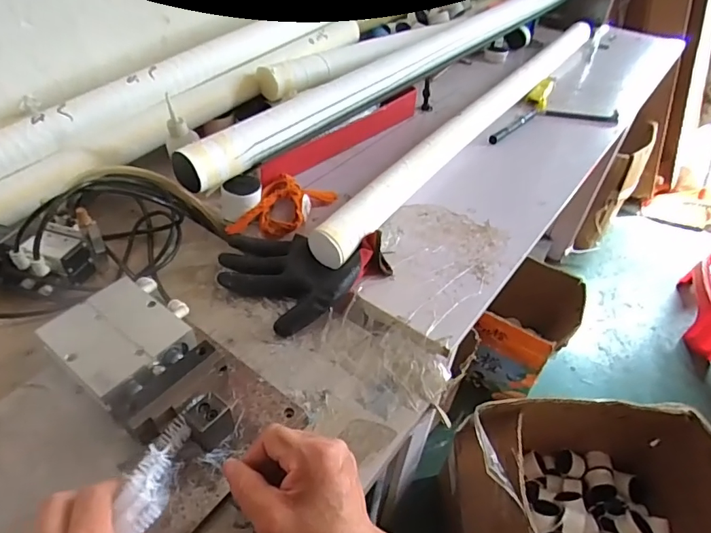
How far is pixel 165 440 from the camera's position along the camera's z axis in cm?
38.9

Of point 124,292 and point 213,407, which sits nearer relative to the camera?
point 213,407

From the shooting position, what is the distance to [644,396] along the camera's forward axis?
1.28 metres

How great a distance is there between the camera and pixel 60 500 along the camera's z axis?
0.33m

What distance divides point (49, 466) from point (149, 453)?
0.10 m

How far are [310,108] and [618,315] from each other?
1328mm

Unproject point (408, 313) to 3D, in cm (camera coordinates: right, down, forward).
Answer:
(5.8, 5.2, 52.3)

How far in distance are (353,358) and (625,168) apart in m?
1.35

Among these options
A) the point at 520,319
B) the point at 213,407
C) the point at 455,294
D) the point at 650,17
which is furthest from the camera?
the point at 650,17

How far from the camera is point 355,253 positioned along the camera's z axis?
0.55 metres

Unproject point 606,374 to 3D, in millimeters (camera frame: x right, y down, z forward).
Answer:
(710, 304, 1344)

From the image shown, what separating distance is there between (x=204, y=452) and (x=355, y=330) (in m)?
0.19

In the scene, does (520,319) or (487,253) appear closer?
(487,253)

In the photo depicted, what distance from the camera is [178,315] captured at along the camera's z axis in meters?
0.49

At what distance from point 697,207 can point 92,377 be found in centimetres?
207.5

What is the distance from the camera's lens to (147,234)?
620 millimetres

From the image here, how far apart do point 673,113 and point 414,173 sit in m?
1.49

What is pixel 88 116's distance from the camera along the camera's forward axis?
605mm

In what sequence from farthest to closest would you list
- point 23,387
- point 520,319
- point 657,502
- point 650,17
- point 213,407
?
point 650,17 > point 520,319 > point 657,502 > point 23,387 > point 213,407

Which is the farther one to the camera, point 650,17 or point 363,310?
point 650,17

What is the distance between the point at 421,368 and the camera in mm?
485

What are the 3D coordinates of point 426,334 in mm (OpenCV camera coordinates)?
(75, 72, 503)

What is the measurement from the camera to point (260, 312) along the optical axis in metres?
0.54
